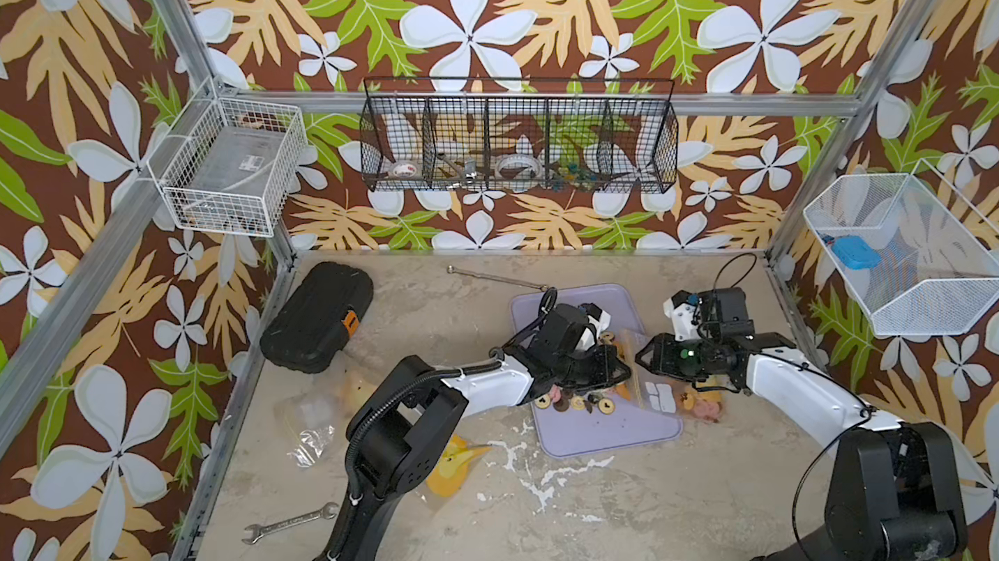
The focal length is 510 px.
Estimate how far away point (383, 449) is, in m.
0.55
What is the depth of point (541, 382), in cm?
74.3
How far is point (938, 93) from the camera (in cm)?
80.0
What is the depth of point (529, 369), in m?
0.73
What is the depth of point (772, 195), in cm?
114.5
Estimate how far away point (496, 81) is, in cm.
93.7
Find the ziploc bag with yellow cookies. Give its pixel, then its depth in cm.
(301, 417), 92.6 cm
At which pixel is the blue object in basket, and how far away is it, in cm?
(853, 251), 86.5 cm
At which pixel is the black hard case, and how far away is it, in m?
(323, 311), 1.038 m
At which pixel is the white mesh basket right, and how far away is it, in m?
(942, 266), 0.786 m
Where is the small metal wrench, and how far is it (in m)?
(259, 529), 0.827 m
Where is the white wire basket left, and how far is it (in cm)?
(228, 166), 87.0 cm
